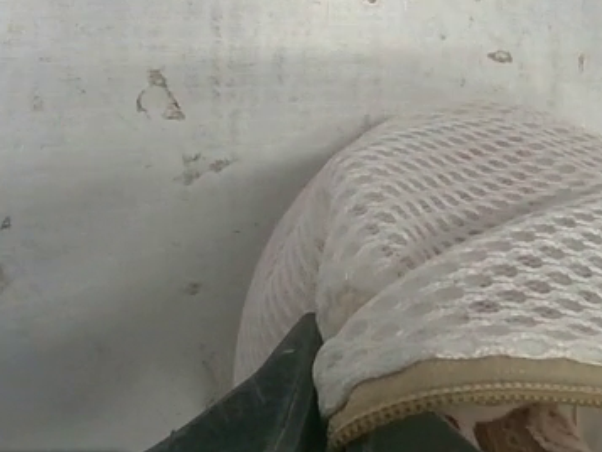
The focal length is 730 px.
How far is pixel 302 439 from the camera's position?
8.7 centimetres

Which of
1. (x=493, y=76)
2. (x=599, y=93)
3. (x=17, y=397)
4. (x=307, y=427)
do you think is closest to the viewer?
(x=307, y=427)

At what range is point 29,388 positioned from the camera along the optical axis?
0.188 m

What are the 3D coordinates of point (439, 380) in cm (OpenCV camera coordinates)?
(1.7, 1.9, 8.7)

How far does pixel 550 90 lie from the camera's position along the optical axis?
263 mm

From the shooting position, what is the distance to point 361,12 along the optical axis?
22.1 cm

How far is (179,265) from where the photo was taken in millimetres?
203

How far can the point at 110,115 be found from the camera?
7.45 inches

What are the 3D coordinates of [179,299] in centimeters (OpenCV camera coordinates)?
(-3.3, 2.0, 20.4)

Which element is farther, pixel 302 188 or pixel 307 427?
pixel 302 188

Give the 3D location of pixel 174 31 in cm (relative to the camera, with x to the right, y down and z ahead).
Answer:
(-3.2, -5.0, 19.5)

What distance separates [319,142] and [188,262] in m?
0.053

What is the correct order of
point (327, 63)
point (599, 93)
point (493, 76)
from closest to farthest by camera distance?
point (327, 63) < point (493, 76) < point (599, 93)

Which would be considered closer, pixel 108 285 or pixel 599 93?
pixel 108 285

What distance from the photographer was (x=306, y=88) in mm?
215

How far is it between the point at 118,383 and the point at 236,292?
0.040 m

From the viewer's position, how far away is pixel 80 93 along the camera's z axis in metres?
0.185

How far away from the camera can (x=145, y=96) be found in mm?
193

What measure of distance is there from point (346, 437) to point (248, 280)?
0.128m

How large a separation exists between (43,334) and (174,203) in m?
0.047

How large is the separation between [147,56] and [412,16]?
0.086m

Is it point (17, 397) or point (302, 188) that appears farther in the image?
point (302, 188)

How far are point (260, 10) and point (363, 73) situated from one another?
3.8 centimetres
